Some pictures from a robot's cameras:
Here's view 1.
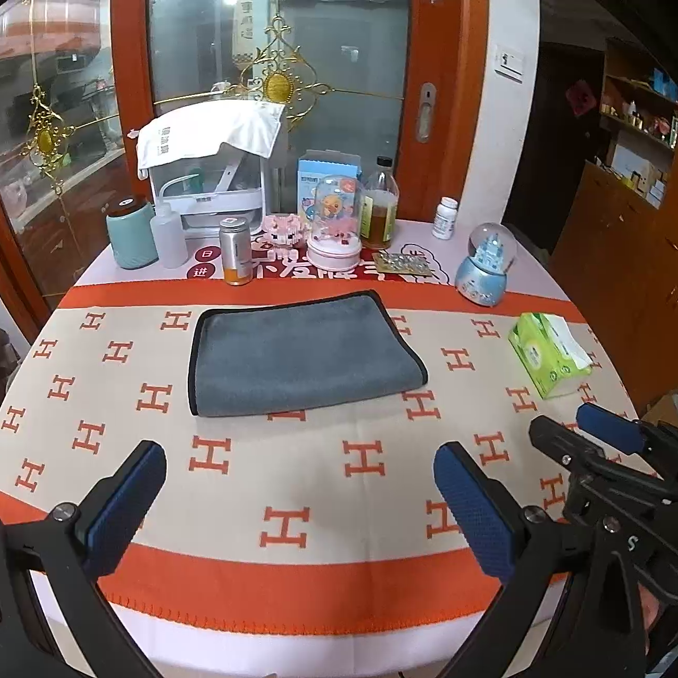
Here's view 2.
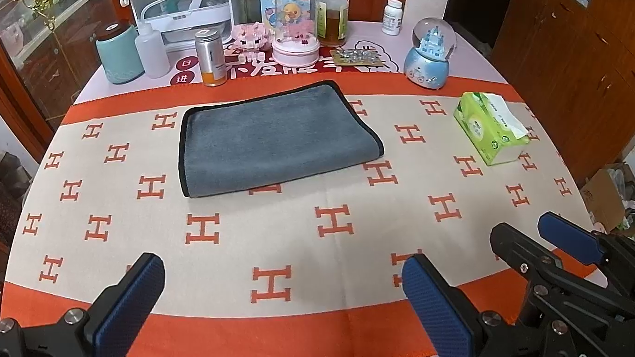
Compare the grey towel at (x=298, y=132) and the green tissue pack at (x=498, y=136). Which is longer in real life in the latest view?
the grey towel
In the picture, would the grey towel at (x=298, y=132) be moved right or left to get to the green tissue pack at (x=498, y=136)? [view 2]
right
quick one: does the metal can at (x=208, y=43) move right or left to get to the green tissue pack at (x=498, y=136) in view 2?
right
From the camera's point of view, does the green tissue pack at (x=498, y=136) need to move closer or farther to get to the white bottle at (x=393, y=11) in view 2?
farther
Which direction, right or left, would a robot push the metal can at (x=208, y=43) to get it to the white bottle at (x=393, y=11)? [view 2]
right
